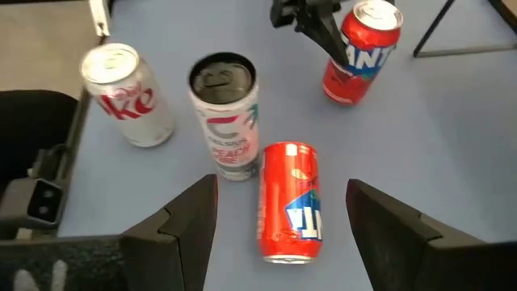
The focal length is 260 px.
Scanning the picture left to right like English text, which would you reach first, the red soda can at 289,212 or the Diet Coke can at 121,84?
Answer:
The Diet Coke can
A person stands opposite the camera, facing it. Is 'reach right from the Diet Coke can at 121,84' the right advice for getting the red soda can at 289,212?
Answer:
No
